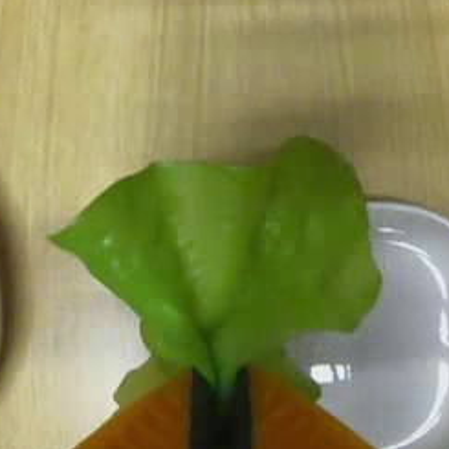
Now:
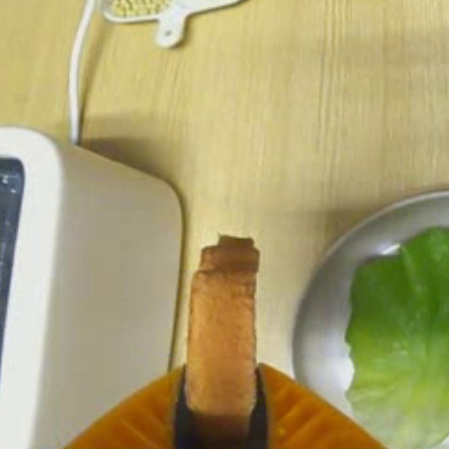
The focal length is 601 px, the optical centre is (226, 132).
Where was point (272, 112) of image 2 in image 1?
out of view
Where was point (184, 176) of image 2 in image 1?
out of view
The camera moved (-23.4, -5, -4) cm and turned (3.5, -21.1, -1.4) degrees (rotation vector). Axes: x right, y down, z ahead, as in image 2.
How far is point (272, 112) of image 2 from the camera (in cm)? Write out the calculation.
Same point in image 1: out of view, so can't triangulate
Depth by eye ≈ 44.5 cm
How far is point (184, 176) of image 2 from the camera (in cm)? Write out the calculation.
Same point in image 1: out of view, so can't triangulate
Depth by eye ≈ 45.3 cm
